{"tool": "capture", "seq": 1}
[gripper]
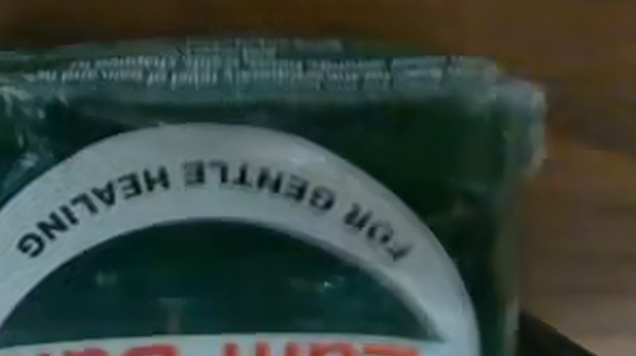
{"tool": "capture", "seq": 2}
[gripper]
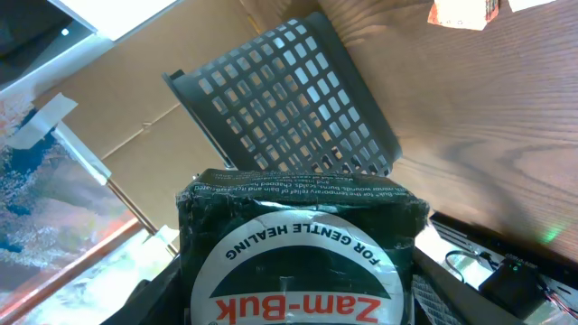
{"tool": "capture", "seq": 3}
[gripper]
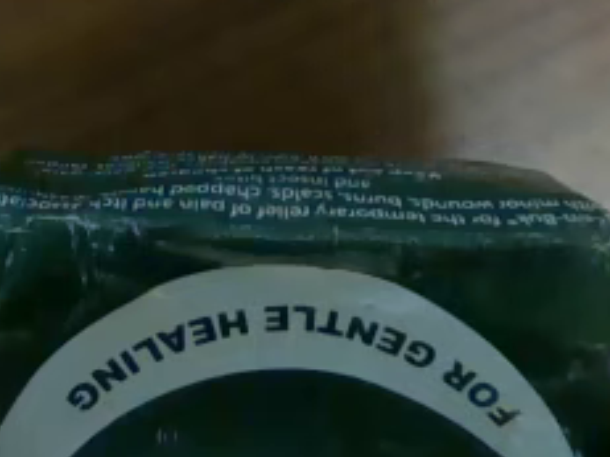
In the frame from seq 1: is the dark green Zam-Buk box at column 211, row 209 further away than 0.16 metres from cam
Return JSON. {"answer": false}
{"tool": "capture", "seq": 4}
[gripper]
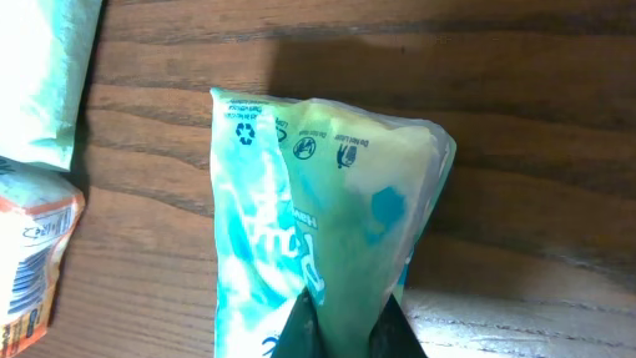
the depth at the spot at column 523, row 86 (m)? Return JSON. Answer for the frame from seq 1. {"answer_m": 0.094}
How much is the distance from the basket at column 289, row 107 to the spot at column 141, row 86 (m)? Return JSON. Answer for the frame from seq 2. {"answer_m": 0.555}
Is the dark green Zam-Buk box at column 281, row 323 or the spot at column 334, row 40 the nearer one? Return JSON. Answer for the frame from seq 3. {"answer": "dark green Zam-Buk box at column 281, row 323"}
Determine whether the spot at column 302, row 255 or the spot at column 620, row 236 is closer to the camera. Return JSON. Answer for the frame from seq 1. {"answer": "spot at column 302, row 255"}
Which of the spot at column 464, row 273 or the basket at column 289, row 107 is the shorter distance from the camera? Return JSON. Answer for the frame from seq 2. {"answer": "basket at column 289, row 107"}
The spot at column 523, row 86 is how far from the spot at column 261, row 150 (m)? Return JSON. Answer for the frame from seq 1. {"answer_m": 0.042}
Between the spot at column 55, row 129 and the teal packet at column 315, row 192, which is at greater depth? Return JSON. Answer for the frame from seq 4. {"answer": "spot at column 55, row 129"}
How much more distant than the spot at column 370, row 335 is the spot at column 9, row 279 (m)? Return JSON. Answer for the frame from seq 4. {"answer_m": 0.062}
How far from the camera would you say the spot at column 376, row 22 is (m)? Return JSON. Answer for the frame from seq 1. {"answer_m": 0.088}
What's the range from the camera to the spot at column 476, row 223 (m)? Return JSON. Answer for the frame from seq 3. {"answer_m": 0.078}
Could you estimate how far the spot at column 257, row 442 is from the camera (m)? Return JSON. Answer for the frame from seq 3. {"answer_m": 0.073}
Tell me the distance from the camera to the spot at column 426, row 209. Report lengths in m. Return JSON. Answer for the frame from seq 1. {"answer_m": 0.071}
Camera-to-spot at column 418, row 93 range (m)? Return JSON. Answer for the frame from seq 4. {"answer_m": 0.093}
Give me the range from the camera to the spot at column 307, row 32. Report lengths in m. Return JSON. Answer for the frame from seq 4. {"answer_m": 0.102}
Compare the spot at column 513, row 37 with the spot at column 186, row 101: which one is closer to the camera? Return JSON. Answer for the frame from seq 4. {"answer": "spot at column 513, row 37"}
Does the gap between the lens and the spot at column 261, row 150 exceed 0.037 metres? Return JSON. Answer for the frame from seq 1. {"answer": true}
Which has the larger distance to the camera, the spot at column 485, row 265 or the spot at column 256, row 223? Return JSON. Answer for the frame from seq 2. {"answer": "spot at column 485, row 265"}
